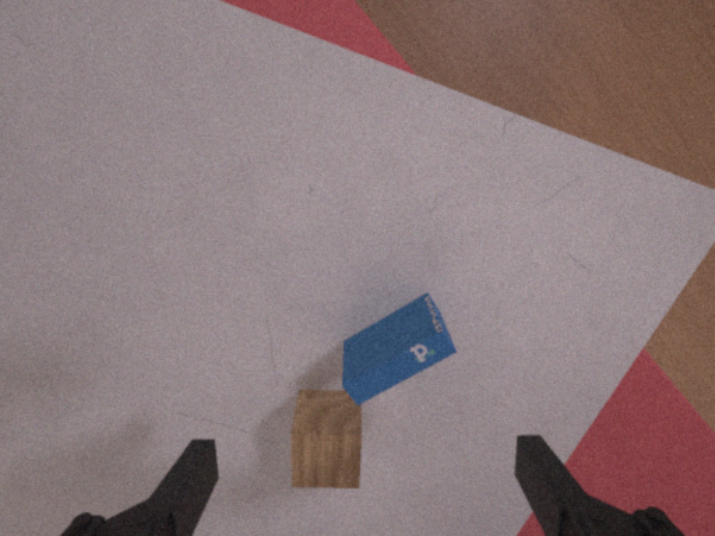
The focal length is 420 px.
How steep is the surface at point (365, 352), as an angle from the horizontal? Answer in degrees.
90
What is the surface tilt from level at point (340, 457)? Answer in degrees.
0
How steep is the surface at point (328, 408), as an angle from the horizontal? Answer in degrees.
90
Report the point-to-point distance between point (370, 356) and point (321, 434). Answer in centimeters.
4.7
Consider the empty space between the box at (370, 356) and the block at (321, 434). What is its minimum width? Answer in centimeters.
2.2
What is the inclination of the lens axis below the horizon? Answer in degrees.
69
